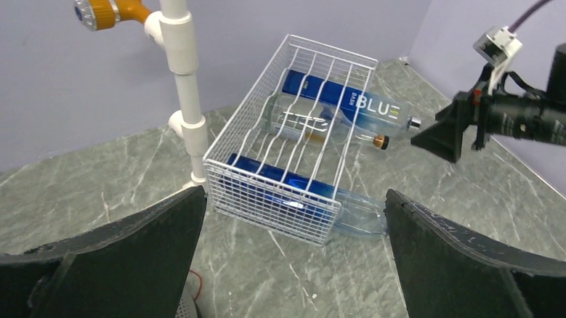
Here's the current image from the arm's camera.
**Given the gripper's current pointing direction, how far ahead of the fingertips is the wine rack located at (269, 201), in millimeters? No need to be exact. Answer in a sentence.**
Moving straight along its axis, the tool tip reaches the level of the wine rack located at (269, 201) after 168 millimetres.

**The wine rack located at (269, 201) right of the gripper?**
No.

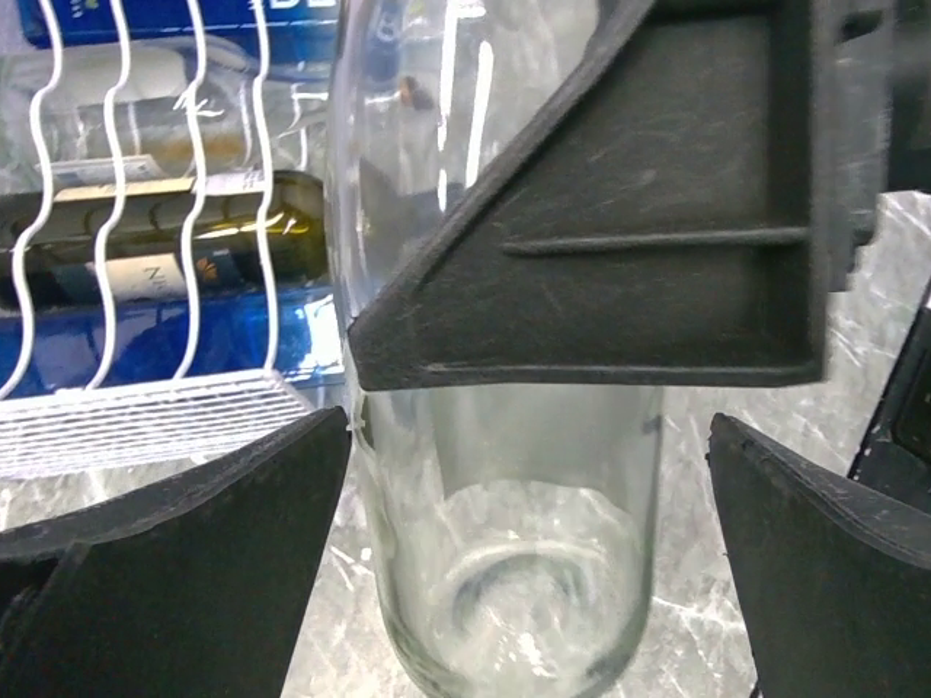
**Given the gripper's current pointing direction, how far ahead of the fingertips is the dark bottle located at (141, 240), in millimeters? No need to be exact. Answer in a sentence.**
Moving straight along its axis, the tool tip reaches the level of the dark bottle located at (141, 240) after 200 millimetres.

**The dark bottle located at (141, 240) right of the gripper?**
No.

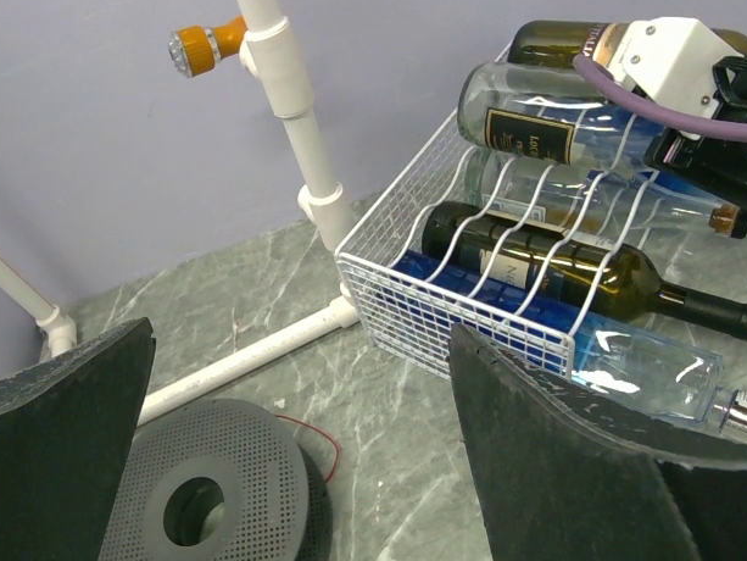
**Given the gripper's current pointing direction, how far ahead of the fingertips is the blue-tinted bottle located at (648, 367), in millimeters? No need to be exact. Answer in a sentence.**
Moving straight along its axis, the tool tip reaches the level of the blue-tinted bottle located at (648, 367) after 113 millimetres.

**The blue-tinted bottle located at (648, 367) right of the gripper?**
Yes.

